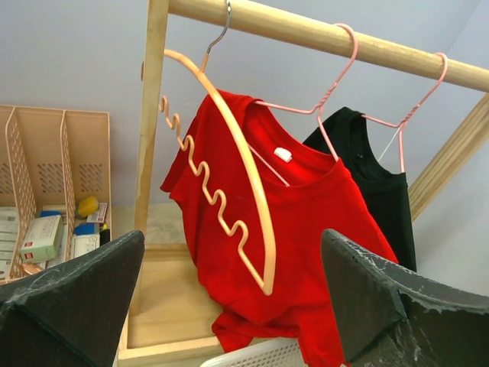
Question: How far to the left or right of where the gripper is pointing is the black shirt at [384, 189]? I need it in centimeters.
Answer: 20.8 cm right.

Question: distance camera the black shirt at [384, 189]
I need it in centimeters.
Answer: 43.1 cm.

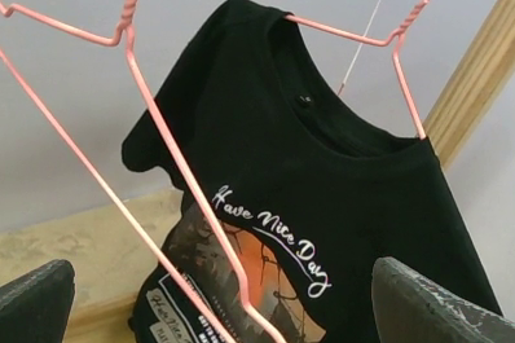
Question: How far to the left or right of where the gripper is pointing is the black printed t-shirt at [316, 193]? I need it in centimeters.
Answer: 6.7 cm right.

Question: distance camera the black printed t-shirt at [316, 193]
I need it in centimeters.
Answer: 43.7 cm.

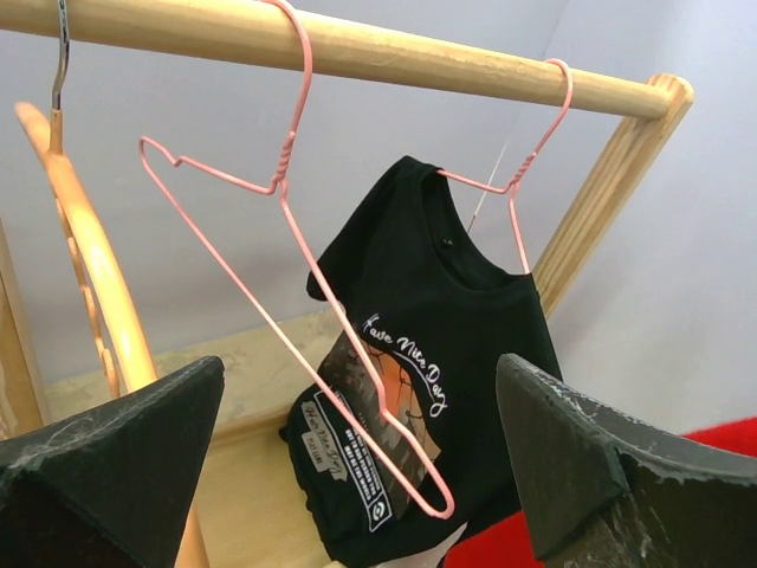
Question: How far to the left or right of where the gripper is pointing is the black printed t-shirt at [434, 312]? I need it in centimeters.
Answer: 6.0 cm right.

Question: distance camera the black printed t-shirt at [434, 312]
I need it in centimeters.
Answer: 46.7 cm.

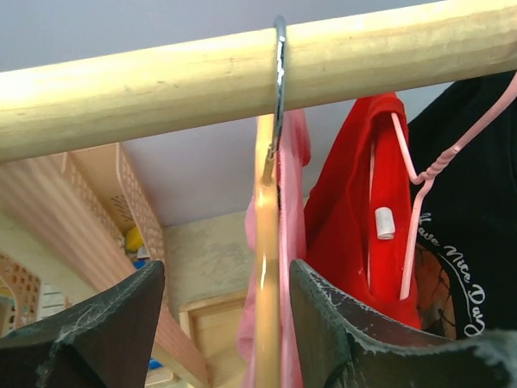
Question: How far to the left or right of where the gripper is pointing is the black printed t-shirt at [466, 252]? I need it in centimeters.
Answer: 25.4 cm right.

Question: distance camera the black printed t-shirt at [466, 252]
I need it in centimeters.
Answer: 36.7 cm.

